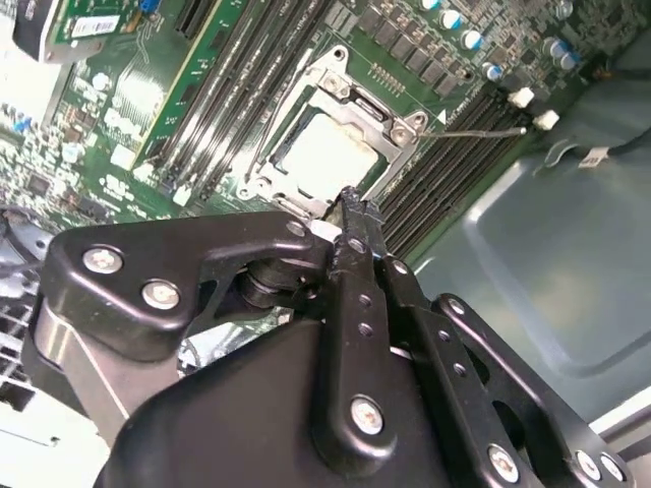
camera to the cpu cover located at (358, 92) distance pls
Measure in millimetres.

211 millimetres

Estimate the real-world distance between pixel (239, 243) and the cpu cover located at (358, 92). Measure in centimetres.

14.5 centimetres

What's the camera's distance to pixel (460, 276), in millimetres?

231 millimetres

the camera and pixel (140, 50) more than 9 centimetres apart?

yes

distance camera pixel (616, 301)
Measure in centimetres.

15.2 centimetres

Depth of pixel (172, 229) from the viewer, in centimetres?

8.7 centimetres

